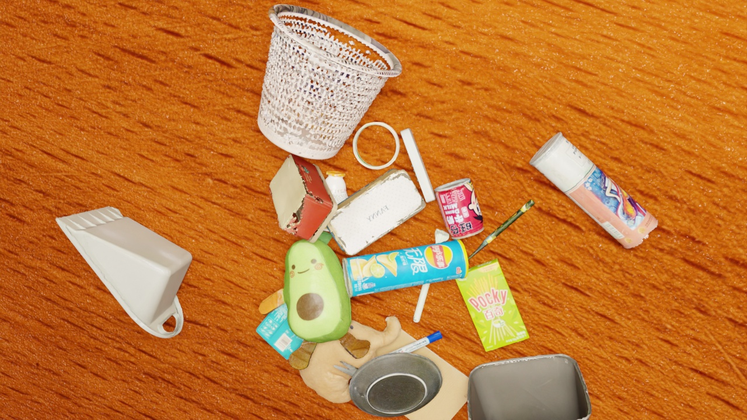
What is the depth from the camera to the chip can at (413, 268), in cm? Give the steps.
Edges: (344, 278), (467, 257)
Actual size across the line of sight ≈ 21.7 cm
Size in pixels = √((467 − 344)² + (278 − 257)²) = 125 px
Focal length ≈ 540 px
Depth = focal length × actual size / size in pixels = 540 × 21.7 / 125 = 93.7 cm
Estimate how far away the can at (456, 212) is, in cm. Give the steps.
Edges: (451, 182), (469, 236)
Actual size across the line of sight ≈ 10.1 cm
Size in pixels = √((469 − 451)² + (236 − 182)²) = 57 px
Depth = focal length × actual size / size in pixels = 540 × 10.1 / 57 = 95.7 cm
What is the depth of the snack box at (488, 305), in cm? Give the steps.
Edges: (474, 266), (508, 345)
Actual size across the line of sight ≈ 15.7 cm
Size in pixels = √((508 − 474)² + (345 − 266)²) = 86 px
Depth = focal length × actual size / size in pixels = 540 × 15.7 / 86 = 98.6 cm
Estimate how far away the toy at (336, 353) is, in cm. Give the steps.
Edges: (395, 316), (331, 402)
Actual size across the line of sight ≈ 20.7 cm
Size in pixels = √((395 − 331)² + (402 − 316)²) = 107 px
Depth = focal length × actual size / size in pixels = 540 × 20.7 / 107 = 104.5 cm
